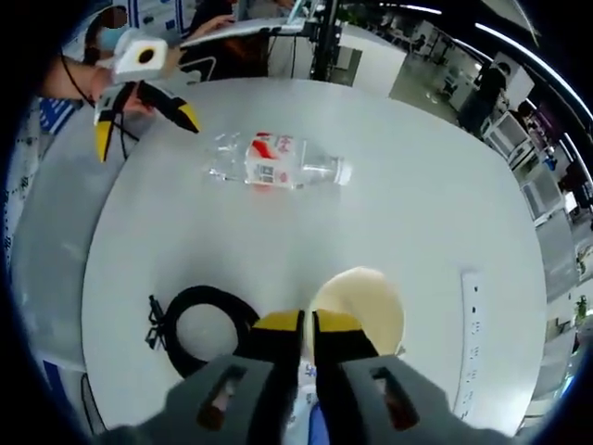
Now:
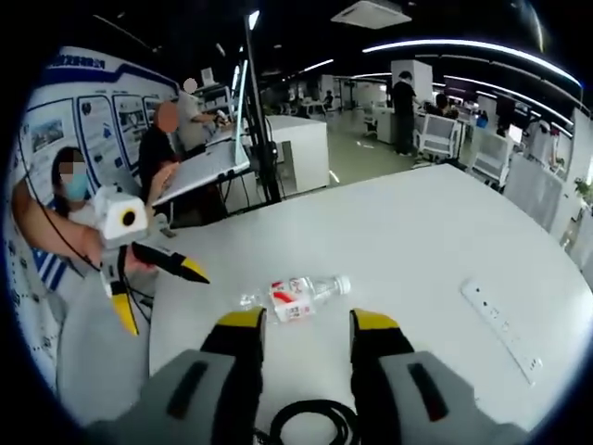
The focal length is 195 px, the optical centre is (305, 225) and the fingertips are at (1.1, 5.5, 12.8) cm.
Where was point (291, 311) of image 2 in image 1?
[263, 170]
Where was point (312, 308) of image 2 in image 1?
[292, 179]
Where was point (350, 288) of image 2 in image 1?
[348, 180]
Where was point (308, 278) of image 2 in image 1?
[305, 143]
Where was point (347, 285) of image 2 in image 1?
[347, 174]
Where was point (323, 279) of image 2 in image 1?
[324, 155]
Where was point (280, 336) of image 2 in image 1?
[234, 198]
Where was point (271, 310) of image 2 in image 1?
[240, 160]
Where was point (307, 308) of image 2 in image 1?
[284, 175]
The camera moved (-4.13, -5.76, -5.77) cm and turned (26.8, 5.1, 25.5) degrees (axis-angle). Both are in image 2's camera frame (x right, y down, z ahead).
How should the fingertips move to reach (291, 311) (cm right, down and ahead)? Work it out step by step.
In image 1: (263, 170)
Lens distortion: small
With the camera's turn undone = (263, 170) rotated by (-26.8, -5.1, -25.5) degrees = (245, 288)
Shift in x = 245 - 291 = -46 px
Pixels from centre = 245 - 305 = -60 px
Depth = (focal length * move right - pixels from centre * move ahead) / shift = (195 * (-4.13) - (-60) * (-5.77)) / (-46) = (-805.35 - 346.2) / (-46) = -1151.55 / (-46) = 25.0 cm
Right of the camera: about -1.9 cm
Down from the camera: about 11.9 cm
From the fingertips = (right, down, depth) - fingertips = (-1.9, 11.9, 25.0) - (1.1, 5.5, 12.8) = (-3.0, 6.4, 12.2) cm
Is that point where the fingertips would close? no
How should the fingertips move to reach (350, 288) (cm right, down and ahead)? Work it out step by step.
In image 1: (348, 180)
Lens distortion: too large to triangulate
Depth: about 27.9 cm
Right of the camera: about 6.9 cm
Down from the camera: about 9.6 cm
From the fingertips = (right, down, depth) - fingertips = (6.9, 9.6, 27.9) - (1.1, 5.5, 12.8) = (5.8, 4.1, 15.1) cm
Is that point where the fingertips would close? no
